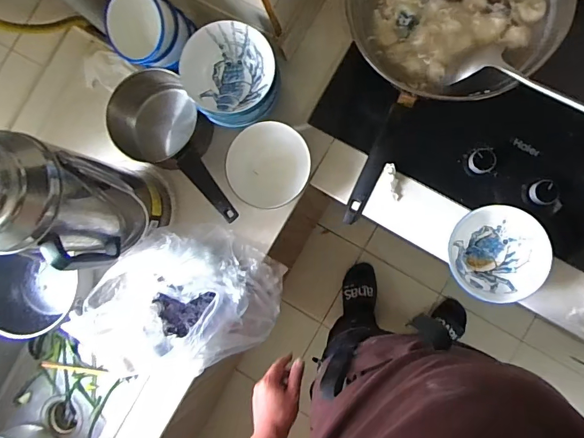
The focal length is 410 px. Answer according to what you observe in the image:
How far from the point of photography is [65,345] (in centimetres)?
111.5

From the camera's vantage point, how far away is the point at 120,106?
2.555ft

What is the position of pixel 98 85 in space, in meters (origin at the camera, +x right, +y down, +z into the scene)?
(-0.395, -0.273, 0.867)

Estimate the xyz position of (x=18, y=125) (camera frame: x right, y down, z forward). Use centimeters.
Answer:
(-52.5, -18.1, 82.5)

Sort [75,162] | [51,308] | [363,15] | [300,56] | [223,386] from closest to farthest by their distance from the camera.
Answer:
1. [75,162]
2. [363,15]
3. [300,56]
4. [51,308]
5. [223,386]

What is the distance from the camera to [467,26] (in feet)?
1.997

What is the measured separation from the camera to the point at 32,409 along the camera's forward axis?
1.190m

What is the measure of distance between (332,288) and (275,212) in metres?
0.939

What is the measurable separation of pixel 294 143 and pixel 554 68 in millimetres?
713

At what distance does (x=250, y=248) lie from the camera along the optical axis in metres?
0.745

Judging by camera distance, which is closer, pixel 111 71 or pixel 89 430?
pixel 111 71

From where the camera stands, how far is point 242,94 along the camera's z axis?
2.394 feet

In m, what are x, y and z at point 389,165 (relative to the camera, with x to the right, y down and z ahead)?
(0.171, -0.094, 0.709)

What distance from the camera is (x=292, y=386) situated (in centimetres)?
69.3

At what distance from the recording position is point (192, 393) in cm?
151.0

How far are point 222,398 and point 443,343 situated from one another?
1.258m

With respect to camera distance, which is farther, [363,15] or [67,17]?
[67,17]

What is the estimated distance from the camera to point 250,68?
724 millimetres

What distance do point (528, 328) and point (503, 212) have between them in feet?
3.339

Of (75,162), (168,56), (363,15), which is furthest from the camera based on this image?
(168,56)

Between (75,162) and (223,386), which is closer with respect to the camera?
(75,162)

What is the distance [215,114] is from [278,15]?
0.637ft

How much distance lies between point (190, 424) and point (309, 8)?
1.435 meters
